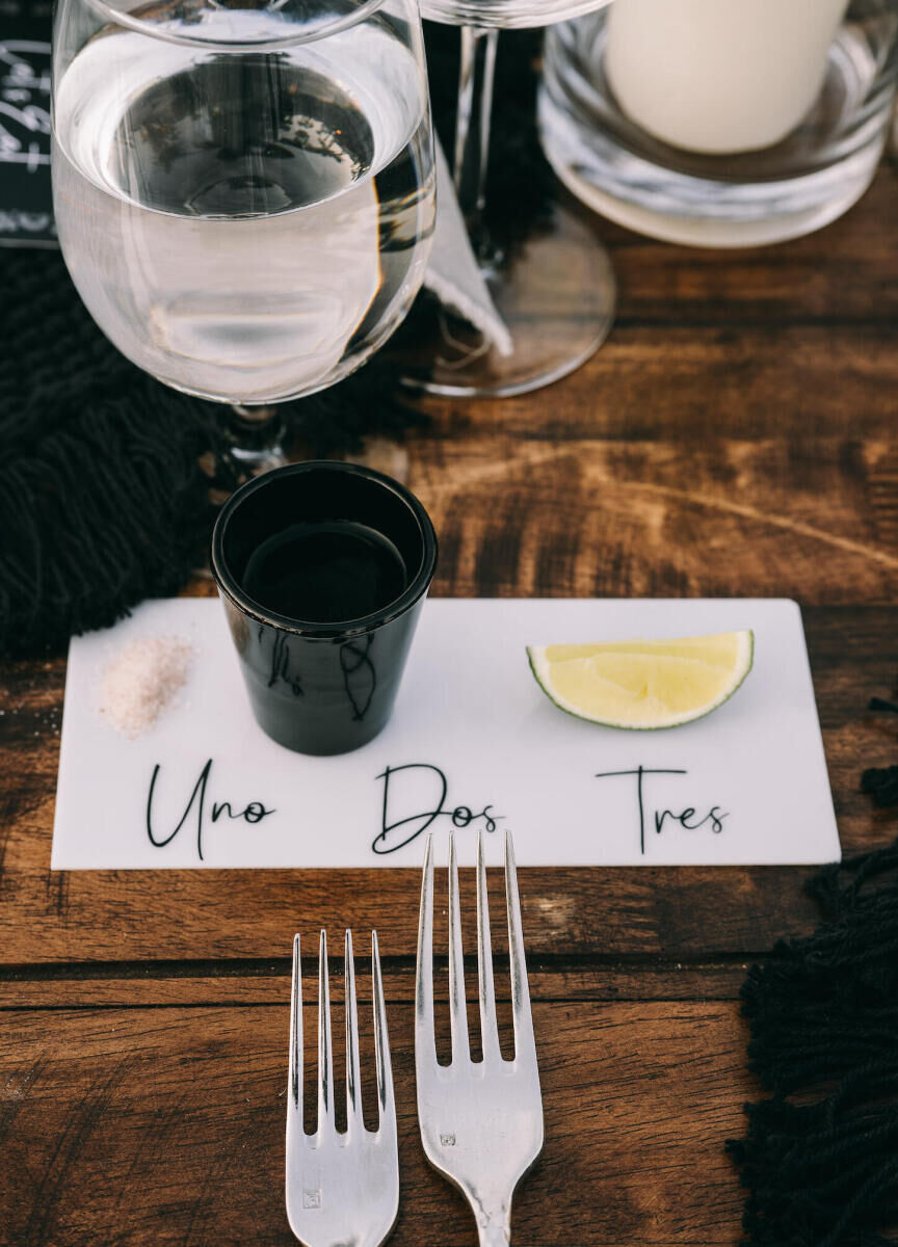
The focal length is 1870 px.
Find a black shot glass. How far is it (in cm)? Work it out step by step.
Location: (322, 598)
Edge pixels: (322, 752), (324, 460)
Apparent size = √((324 − 322)² + (752 − 460)²) = 292 px
Physical size ≈ 6.3 cm
Distance from the camera = focal length × physical size ÷ apparent size = 1870 × 6.3 ÷ 292 = 40.3 cm
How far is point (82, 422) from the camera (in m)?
0.47
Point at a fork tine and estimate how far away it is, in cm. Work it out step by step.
Location: (485, 964)
Edge pixels: (478, 831), (491, 1059)
Apparent size = √((491 − 478)² + (1059 − 831)²) = 228 px
Physical size ≈ 4.6 cm
Distance from the camera = focal length × physical size ÷ apparent size = 1870 × 4.6 ÷ 228 = 37.7 cm
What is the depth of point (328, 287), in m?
0.38
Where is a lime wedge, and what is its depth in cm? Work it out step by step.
Location: (642, 679)
Edge pixels: (540, 684), (749, 668)
Apparent size = √((749 − 540)² + (684 − 668)²) = 210 px
Physical size ≈ 4.8 cm
Distance from the camera = focal length × physical size ÷ apparent size = 1870 × 4.8 ÷ 210 = 42.7 cm
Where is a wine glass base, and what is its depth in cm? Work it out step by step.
Location: (531, 312)
Edge pixels: (417, 389), (606, 257)
Apparent size = √((606 − 417)² + (389 − 257)²) = 231 px
Physical size ≈ 6.2 cm
Distance from the camera = focal length × physical size ÷ apparent size = 1870 × 6.2 ÷ 231 = 50.2 cm
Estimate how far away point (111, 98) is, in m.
0.38
